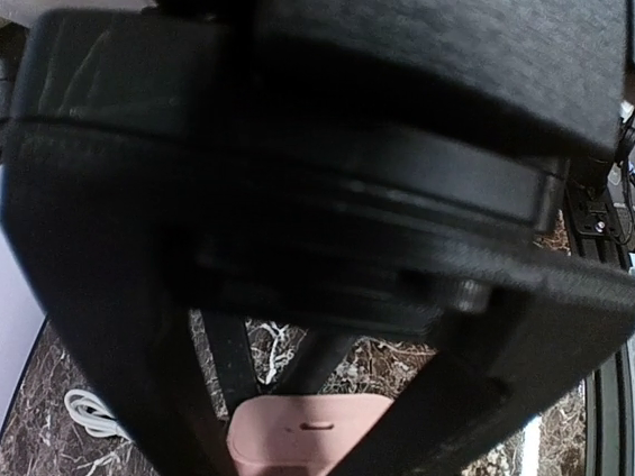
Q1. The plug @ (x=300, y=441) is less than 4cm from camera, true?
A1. no

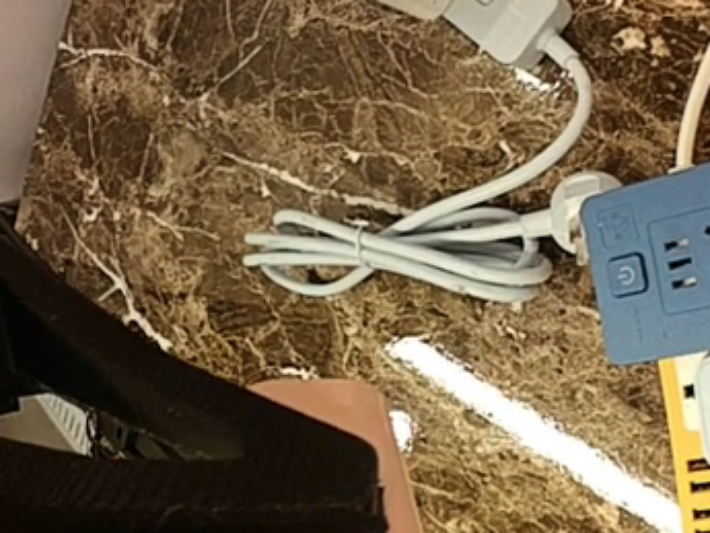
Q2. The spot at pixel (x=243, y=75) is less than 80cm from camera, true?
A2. yes

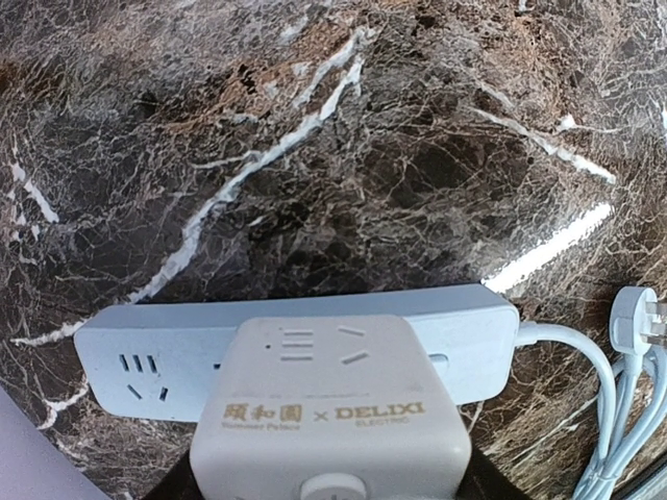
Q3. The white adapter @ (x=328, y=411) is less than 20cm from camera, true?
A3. yes

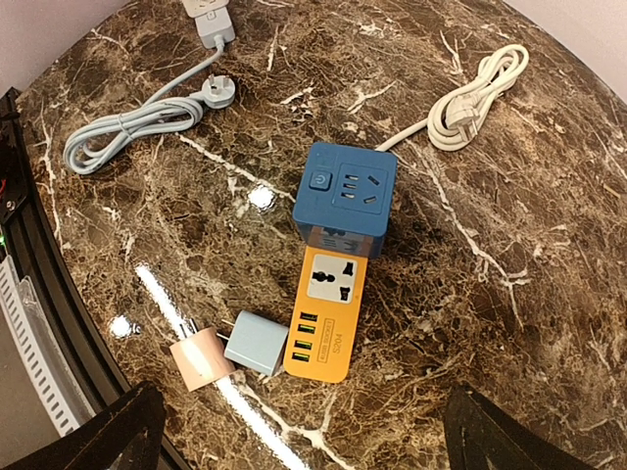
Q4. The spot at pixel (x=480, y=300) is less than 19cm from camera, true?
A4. no

